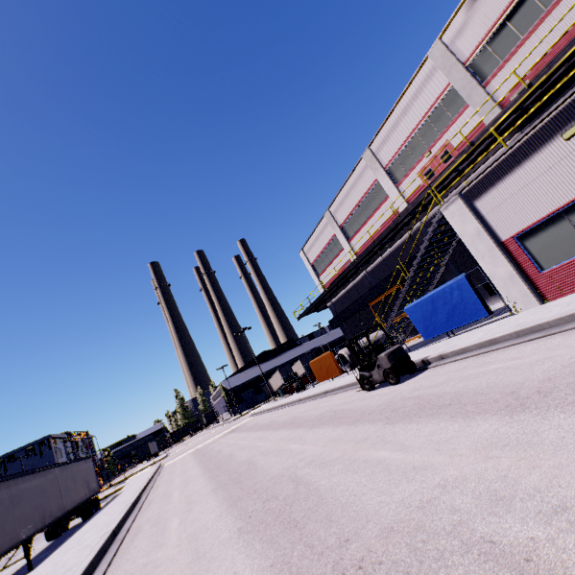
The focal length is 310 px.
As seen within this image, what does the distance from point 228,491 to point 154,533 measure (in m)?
2.19

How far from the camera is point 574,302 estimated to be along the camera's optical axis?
800 cm

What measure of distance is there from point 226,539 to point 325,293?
86.9ft

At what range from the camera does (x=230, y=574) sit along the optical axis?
4208 mm

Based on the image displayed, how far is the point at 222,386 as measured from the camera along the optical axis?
69.2 m

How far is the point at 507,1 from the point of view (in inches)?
585

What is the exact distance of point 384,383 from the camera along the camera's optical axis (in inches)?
500

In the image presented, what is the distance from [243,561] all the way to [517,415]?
441cm

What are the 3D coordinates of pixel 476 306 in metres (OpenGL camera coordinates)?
(7.79, -0.78, -12.51)

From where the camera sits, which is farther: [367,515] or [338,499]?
[338,499]

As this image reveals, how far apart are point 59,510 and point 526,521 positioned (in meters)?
23.1

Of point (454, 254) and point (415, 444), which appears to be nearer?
point (415, 444)

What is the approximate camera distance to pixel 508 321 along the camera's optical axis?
34.1ft

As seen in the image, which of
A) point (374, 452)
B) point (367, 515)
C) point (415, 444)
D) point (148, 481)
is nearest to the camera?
point (367, 515)

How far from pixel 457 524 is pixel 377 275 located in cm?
2679

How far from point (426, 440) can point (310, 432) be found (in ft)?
20.5

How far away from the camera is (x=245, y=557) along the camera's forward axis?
4.46m

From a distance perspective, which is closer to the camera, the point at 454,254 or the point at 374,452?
the point at 374,452

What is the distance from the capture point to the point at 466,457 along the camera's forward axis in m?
4.00

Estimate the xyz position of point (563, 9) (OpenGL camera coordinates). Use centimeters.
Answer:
(1230, 1242, -1335)

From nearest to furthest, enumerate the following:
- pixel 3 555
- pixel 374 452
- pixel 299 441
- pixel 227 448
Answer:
1. pixel 374 452
2. pixel 299 441
3. pixel 3 555
4. pixel 227 448

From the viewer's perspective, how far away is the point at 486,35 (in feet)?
52.4

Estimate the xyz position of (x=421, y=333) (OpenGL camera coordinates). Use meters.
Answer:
(6.78, -2.30, -15.35)
